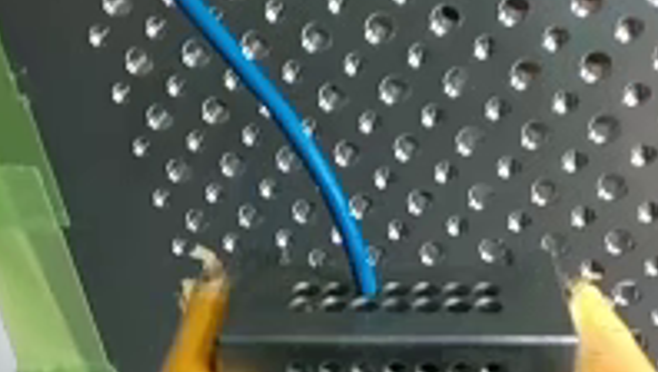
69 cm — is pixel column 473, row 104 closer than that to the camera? Yep
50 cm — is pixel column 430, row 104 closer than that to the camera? Yep
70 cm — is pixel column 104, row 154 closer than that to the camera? Yep
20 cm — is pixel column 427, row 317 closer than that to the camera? Yep
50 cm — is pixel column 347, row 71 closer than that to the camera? Yep
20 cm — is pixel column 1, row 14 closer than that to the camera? Nope
